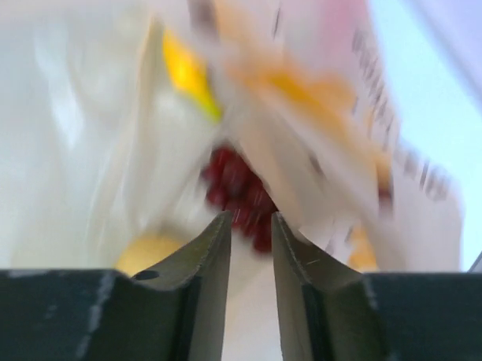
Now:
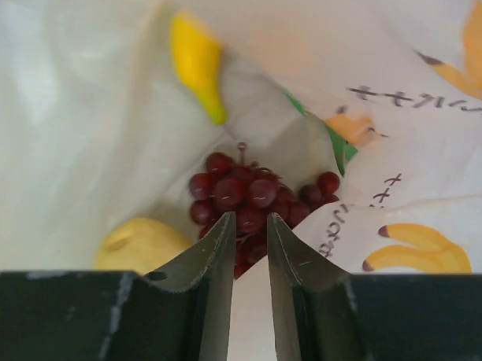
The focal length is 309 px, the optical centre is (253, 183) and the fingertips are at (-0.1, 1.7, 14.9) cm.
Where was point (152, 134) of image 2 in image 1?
[159, 146]
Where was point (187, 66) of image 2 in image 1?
[181, 73]
